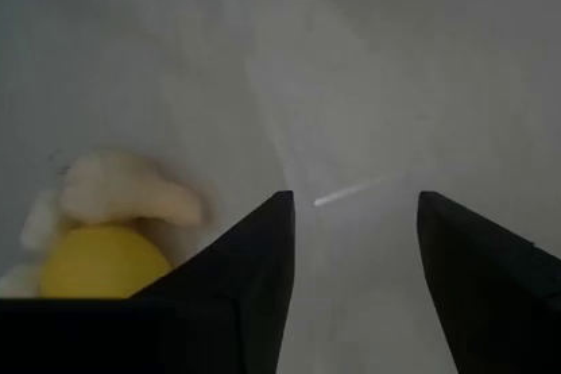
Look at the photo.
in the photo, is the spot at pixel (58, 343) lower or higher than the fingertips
lower
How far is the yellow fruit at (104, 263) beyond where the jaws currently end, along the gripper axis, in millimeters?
60
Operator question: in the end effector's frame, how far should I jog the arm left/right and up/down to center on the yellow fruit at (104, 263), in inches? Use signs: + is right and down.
(-4.0, 2.5)
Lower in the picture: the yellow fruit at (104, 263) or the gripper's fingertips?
the yellow fruit at (104, 263)
